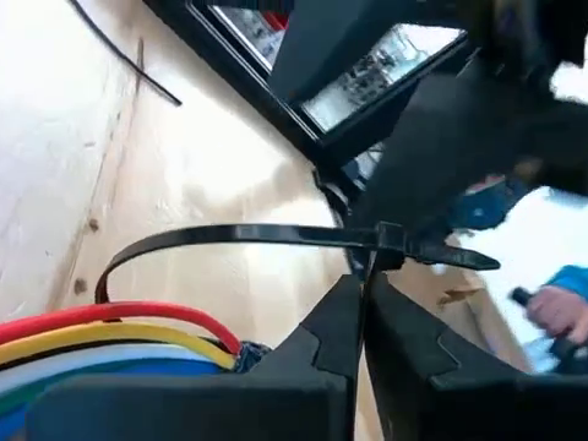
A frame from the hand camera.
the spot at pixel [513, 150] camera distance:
10.4 cm.
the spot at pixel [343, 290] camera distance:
9.3 cm.
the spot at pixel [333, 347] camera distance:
6.5 cm.
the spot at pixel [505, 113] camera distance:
10.7 cm.
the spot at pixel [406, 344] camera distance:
6.6 cm.
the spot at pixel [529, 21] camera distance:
11.2 cm.
